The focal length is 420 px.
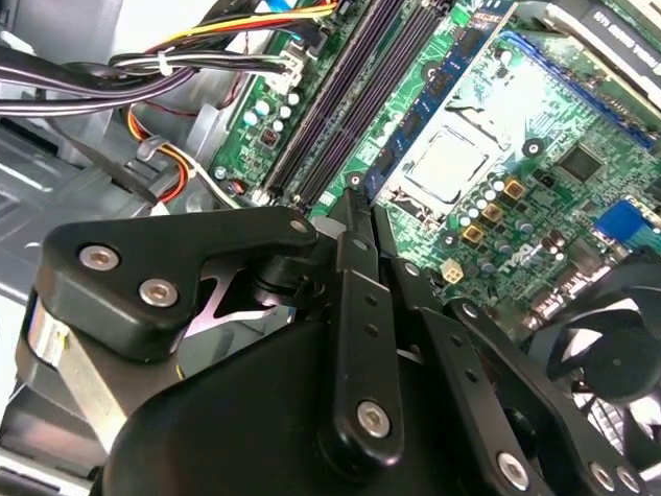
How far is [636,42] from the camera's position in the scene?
0.150 metres

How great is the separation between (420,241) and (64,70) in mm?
214

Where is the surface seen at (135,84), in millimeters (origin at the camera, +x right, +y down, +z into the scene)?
(-88, -74, 183)

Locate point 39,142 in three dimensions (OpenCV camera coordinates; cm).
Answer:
(-19.0, -6.9, 26.5)

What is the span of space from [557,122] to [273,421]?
23.8cm

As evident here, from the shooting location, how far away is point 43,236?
0.159m

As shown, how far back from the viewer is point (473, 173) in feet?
0.807

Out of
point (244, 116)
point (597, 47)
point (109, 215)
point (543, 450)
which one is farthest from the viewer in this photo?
point (244, 116)

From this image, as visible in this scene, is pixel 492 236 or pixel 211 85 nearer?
pixel 211 85

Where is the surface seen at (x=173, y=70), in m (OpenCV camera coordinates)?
(-0.072, -0.081, 0.186)

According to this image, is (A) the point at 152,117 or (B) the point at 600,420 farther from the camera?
(A) the point at 152,117

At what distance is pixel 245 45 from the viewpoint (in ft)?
0.712

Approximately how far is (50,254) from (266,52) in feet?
0.618

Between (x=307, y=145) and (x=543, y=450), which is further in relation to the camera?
(x=307, y=145)

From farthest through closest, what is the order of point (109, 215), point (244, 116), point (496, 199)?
point (496, 199), point (244, 116), point (109, 215)

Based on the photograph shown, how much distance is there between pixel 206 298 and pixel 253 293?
0.053 ft

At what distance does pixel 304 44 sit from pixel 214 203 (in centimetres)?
12.3

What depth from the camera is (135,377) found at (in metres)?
0.070

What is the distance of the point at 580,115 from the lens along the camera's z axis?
9.06 inches

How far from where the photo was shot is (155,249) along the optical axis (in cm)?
8.4

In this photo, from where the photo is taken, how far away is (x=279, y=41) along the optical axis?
0.218m

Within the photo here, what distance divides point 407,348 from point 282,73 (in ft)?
0.509

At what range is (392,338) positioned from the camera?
87 mm
